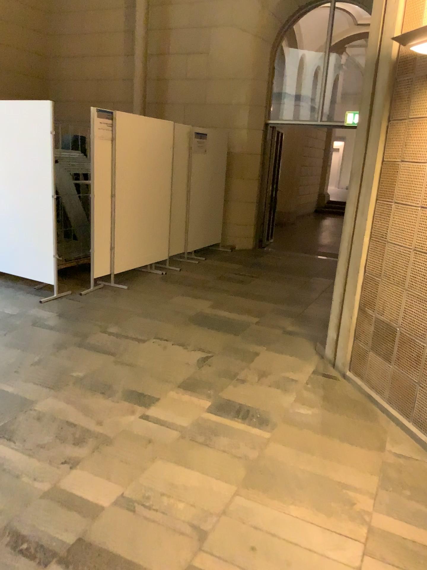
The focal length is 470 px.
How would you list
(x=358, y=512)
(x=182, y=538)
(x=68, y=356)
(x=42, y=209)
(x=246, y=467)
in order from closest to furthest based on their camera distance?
1. (x=182, y=538)
2. (x=358, y=512)
3. (x=246, y=467)
4. (x=68, y=356)
5. (x=42, y=209)

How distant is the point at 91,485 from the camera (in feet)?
7.18

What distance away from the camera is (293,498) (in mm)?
2217

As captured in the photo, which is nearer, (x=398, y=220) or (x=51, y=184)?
(x=398, y=220)

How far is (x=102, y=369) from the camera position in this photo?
11.0 ft

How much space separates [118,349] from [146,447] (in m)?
1.31

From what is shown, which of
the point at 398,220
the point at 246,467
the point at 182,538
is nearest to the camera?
the point at 182,538

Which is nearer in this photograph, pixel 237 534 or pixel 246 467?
pixel 237 534

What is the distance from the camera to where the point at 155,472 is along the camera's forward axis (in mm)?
2328

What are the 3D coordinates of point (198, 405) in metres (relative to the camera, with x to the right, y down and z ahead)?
(-0.09, 0.80, 2.98)

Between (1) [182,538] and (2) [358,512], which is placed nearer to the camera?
(1) [182,538]

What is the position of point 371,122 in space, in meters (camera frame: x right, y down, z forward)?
(1.07, -1.05, 3.19)

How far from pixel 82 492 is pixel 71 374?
4.01 ft

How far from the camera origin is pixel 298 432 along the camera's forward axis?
9.09ft

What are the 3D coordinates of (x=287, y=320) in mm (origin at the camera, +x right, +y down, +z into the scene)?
(736, 415, 4691)

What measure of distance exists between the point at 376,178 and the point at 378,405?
1517 mm

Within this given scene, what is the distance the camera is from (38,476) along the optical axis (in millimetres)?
2209

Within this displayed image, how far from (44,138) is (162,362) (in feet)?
8.38

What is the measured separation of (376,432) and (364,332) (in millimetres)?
756

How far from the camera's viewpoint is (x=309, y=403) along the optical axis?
3.12 metres

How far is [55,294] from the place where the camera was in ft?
16.1

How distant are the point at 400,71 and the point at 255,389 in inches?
88.1

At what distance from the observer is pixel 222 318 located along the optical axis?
15.1 feet
